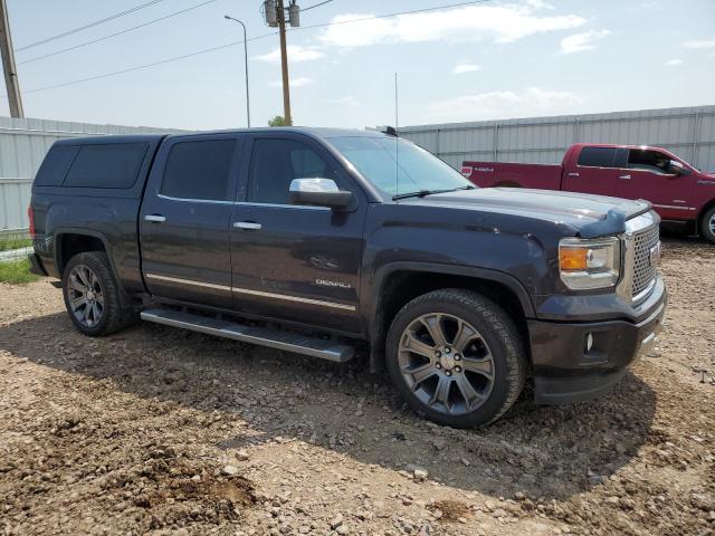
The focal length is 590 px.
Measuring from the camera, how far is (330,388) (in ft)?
14.3

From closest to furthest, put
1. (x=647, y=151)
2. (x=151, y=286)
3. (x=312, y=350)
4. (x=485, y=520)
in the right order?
(x=485, y=520) → (x=312, y=350) → (x=151, y=286) → (x=647, y=151)

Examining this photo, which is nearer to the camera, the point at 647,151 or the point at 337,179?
the point at 337,179

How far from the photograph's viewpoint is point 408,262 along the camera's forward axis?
3.63 metres

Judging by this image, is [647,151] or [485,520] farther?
[647,151]

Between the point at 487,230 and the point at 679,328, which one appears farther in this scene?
the point at 679,328

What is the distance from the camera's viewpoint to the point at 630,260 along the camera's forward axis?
338cm

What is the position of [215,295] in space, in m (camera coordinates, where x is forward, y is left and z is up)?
(4.72, 1.14, -0.22)

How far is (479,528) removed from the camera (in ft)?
8.88

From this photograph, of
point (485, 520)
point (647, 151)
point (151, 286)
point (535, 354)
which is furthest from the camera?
point (647, 151)

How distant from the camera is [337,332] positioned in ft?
13.6

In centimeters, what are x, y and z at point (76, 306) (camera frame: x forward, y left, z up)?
(586, 279, -38)

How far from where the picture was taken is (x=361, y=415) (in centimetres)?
389

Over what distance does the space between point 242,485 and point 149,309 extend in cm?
271

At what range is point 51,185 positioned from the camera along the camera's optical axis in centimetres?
589

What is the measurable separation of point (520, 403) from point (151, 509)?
239 cm

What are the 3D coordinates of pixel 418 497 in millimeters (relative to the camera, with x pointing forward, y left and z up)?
(2955, -305, -1151)

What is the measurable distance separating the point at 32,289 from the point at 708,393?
8169mm

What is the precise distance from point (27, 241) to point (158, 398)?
8912 millimetres

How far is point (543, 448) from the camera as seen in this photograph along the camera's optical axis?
11.2 feet

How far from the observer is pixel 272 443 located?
11.6 ft

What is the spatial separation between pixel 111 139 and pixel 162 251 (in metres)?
1.43

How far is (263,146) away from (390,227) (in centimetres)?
137
